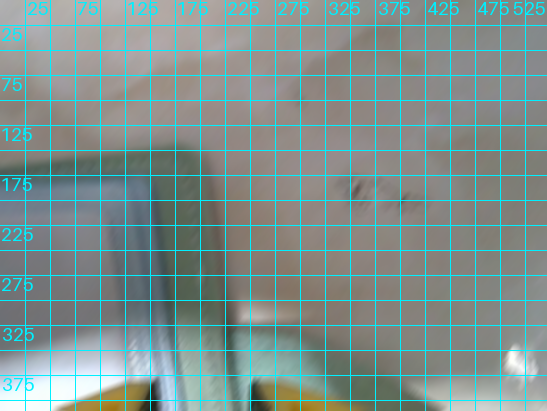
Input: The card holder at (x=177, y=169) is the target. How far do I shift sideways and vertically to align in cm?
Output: left: 0.6 cm and up: 3.2 cm
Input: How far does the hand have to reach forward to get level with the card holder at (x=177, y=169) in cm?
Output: 3.4 cm
